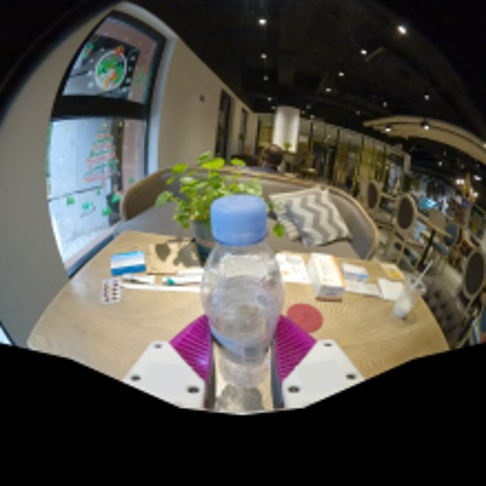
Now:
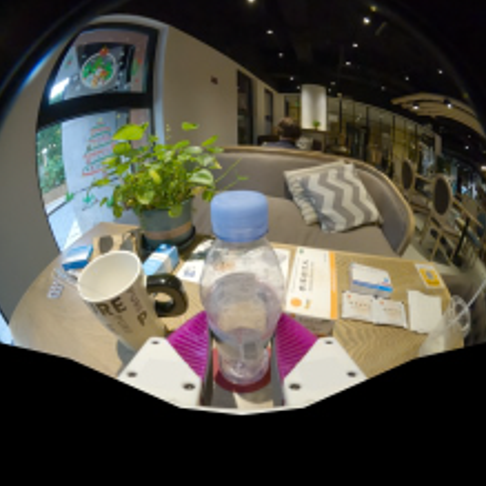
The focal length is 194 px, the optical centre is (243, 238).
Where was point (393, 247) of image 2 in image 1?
[361, 257]
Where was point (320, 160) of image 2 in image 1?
[300, 186]
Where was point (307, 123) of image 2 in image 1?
[279, 144]
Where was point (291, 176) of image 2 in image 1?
[276, 199]
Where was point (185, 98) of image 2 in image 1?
[177, 115]
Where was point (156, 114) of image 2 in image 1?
[152, 127]
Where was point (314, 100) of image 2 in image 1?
[287, 122]
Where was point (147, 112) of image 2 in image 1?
[144, 124]
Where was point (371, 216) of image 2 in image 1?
[342, 233]
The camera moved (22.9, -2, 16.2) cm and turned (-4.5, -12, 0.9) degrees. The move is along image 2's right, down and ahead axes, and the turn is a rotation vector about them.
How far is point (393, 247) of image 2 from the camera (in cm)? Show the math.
Same point in image 1: (361, 257)
Lens distortion: too large to triangulate
Estimated depth: about 80.4 cm
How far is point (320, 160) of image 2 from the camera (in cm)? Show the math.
Same point in image 1: (300, 186)
Lens distortion: too large to triangulate
Estimated depth: about 115.5 cm
